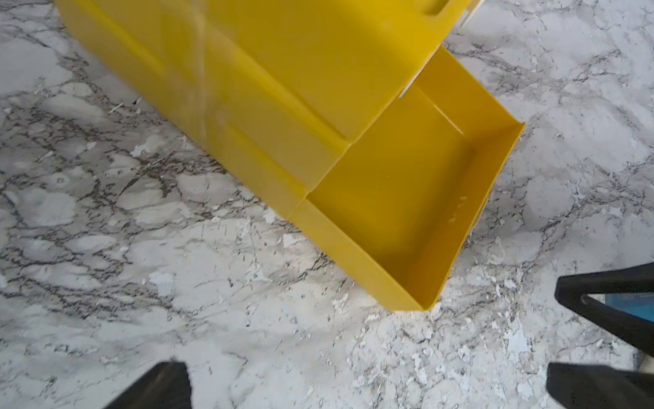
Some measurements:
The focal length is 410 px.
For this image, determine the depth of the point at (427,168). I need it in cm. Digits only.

37.5

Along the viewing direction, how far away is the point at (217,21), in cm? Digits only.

17.7

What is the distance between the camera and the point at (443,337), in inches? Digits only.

13.6

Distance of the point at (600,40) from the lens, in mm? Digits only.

504

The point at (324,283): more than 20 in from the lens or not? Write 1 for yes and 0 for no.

0

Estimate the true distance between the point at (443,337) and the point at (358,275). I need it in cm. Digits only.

9.7

